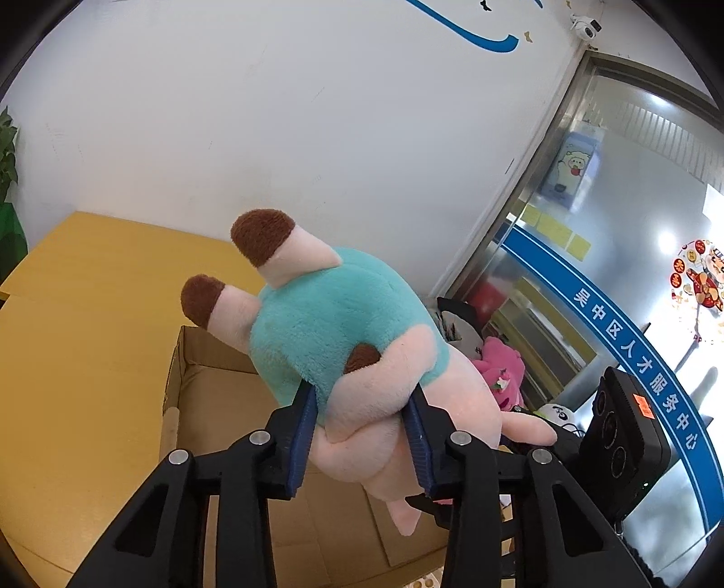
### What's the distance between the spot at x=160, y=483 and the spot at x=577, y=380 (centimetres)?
96.2 cm

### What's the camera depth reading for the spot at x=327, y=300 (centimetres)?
10.7 cm

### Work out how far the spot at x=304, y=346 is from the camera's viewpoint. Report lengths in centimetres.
10.5 cm

